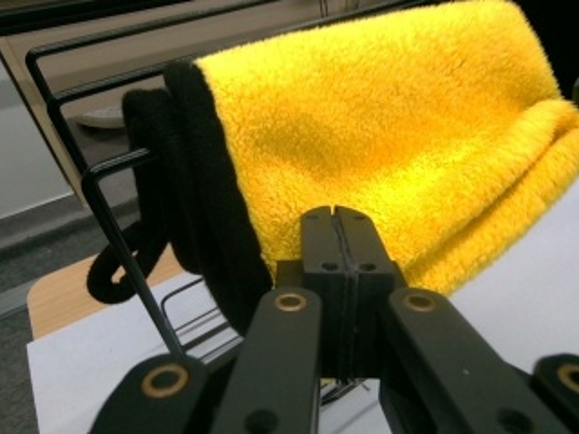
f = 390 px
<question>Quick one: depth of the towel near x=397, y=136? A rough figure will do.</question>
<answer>The photo places the towel near x=397, y=136 at a depth of 13 centimetres.</answer>
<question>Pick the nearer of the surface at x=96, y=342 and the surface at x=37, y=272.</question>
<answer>Looking at the surface at x=96, y=342 and the surface at x=37, y=272, what sits nearer the lens is the surface at x=96, y=342.</answer>
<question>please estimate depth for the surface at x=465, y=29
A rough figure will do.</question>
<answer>Measured from the camera, the surface at x=465, y=29 is 14 centimetres away.</answer>
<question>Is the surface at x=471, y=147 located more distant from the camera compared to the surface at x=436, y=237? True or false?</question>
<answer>True.</answer>
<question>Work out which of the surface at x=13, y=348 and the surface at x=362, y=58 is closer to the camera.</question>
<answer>Of the two, the surface at x=13, y=348 and the surface at x=362, y=58, the one nearest the camera is the surface at x=362, y=58.</answer>
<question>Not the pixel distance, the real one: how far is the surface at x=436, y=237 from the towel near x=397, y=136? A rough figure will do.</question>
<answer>From the surface at x=436, y=237 to the towel near x=397, y=136 it is 4 centimetres.</answer>
